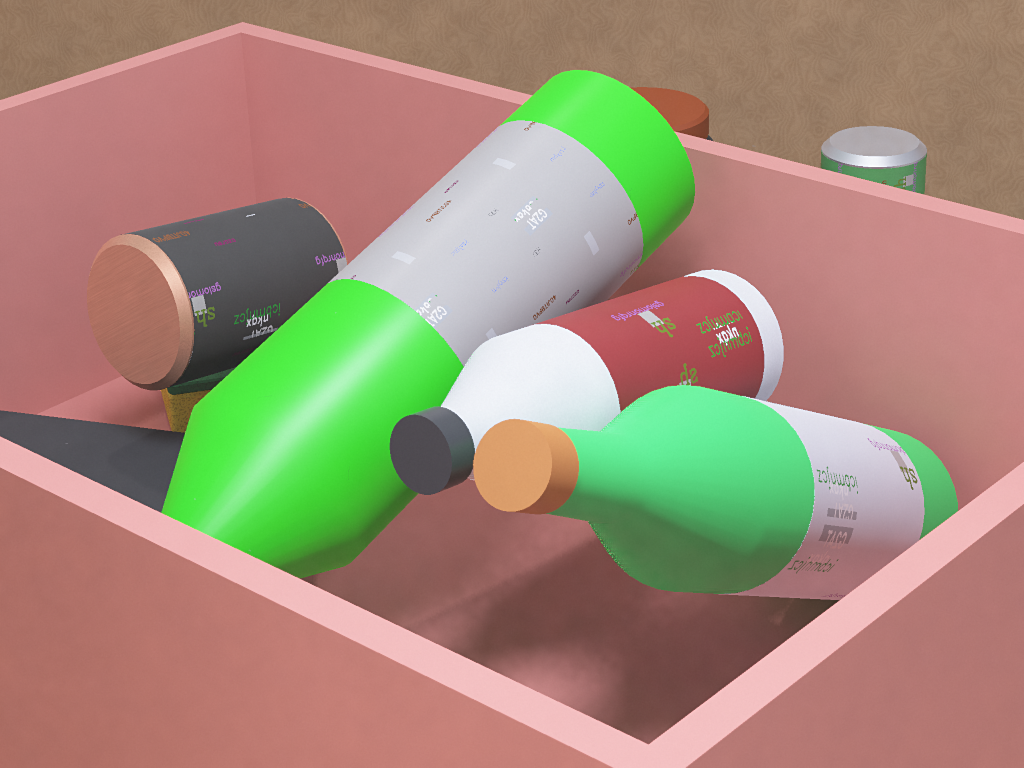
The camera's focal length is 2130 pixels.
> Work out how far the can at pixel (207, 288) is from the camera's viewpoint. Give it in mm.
970 millimeters.
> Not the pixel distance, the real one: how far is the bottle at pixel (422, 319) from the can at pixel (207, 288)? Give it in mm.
163 millimeters.
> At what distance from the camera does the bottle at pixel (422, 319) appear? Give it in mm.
845 millimeters.
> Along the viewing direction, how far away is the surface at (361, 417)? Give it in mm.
821 millimeters.
